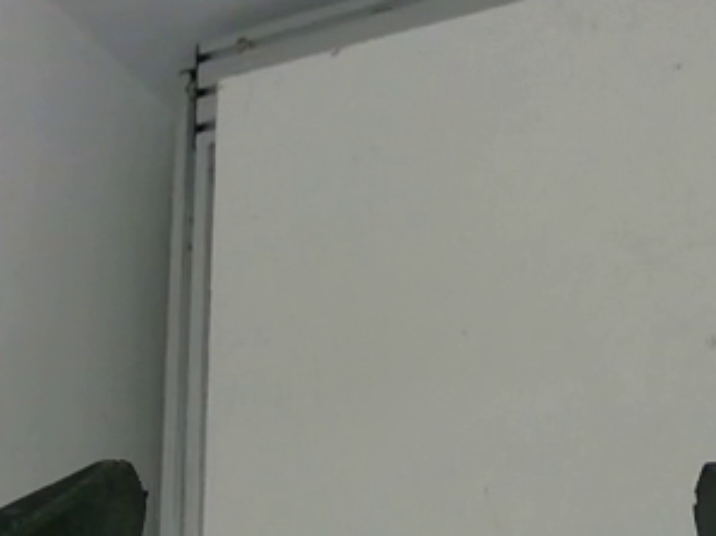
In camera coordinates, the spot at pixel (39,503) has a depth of 0.12 m.
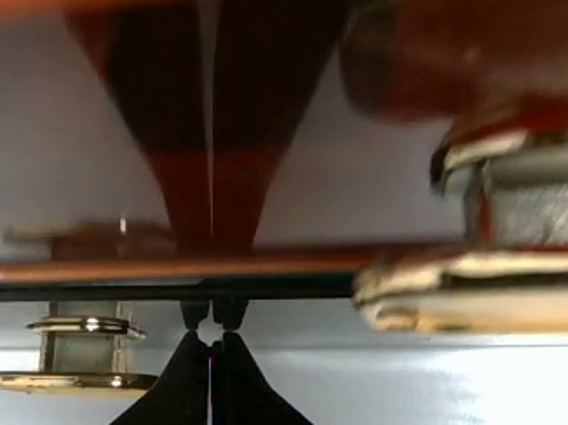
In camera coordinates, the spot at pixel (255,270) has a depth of 0.10 m.
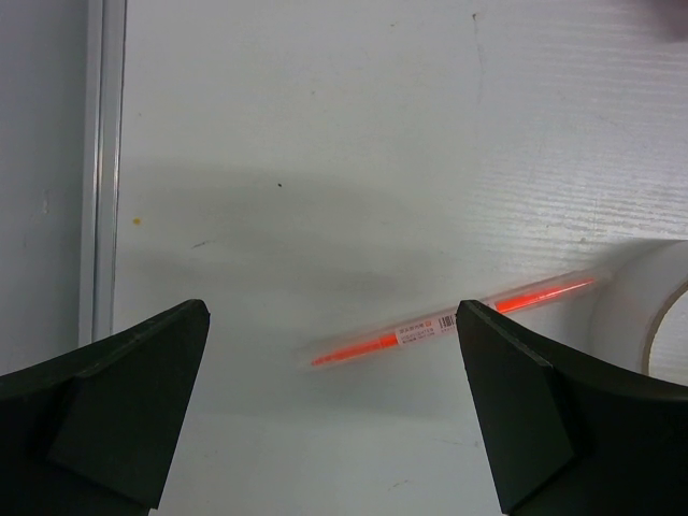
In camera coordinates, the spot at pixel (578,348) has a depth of 0.19 m.
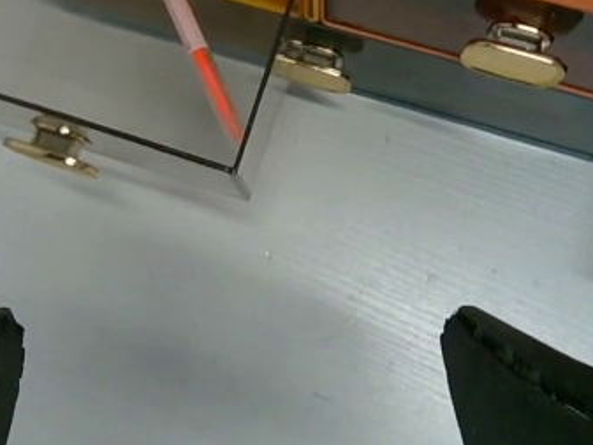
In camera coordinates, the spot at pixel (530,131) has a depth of 0.37 m.
